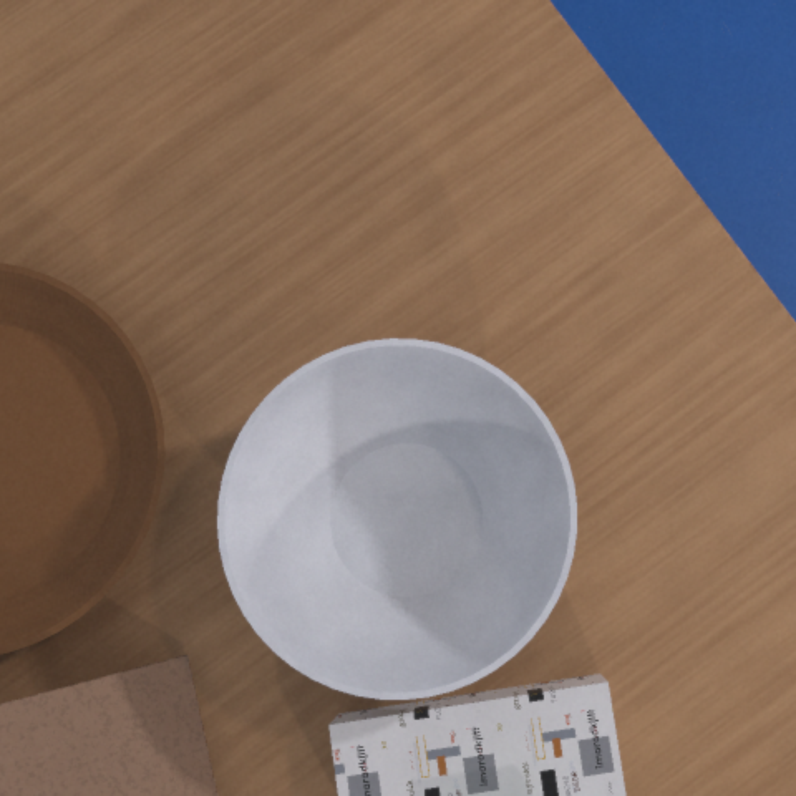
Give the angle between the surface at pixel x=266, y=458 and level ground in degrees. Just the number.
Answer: 63
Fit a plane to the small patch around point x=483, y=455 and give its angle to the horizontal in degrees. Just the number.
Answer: 47
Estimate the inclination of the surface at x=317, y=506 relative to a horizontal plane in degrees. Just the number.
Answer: 44
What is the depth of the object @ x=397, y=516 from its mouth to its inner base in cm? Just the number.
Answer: 6.3
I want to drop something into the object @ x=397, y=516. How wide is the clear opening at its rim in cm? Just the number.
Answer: 14.9
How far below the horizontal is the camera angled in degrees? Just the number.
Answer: 82
